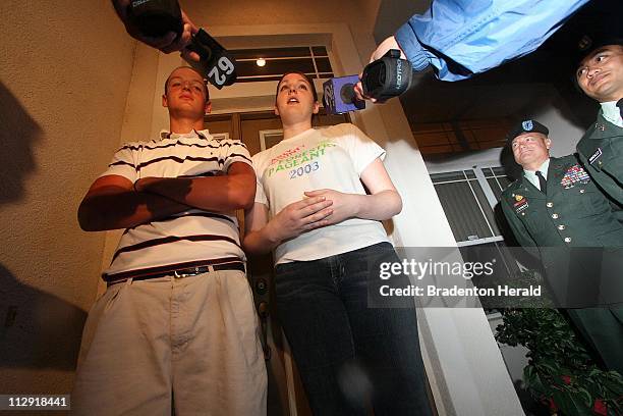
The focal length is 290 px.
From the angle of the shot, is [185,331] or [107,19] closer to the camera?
[185,331]

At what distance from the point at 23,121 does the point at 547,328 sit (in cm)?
245

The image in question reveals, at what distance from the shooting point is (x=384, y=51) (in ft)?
3.26

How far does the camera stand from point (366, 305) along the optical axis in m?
0.83

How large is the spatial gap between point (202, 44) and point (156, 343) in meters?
0.92

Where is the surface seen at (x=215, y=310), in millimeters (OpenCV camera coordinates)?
(-260, 277, 775)

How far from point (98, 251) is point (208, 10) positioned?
1.84m

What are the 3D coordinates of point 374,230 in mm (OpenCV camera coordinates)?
(208, 76, 952)

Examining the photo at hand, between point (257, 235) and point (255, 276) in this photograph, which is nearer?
point (257, 235)

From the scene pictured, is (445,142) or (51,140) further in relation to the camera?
(445,142)

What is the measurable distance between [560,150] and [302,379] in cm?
271

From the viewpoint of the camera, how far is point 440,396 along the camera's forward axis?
3.74ft

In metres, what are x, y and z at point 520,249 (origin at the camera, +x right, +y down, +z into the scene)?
(1.51, 0.30, 2.07)

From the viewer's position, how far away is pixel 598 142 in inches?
57.2

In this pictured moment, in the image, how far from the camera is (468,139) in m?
3.50

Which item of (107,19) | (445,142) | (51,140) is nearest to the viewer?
(51,140)

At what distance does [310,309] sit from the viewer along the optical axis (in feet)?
2.74

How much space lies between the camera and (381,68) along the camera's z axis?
903 mm

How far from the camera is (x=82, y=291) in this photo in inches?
42.4

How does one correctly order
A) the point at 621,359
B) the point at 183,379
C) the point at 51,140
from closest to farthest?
1. the point at 183,379
2. the point at 51,140
3. the point at 621,359

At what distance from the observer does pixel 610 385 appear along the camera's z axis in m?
1.18

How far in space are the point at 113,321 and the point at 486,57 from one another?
1.15m

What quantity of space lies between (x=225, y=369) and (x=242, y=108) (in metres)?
1.56
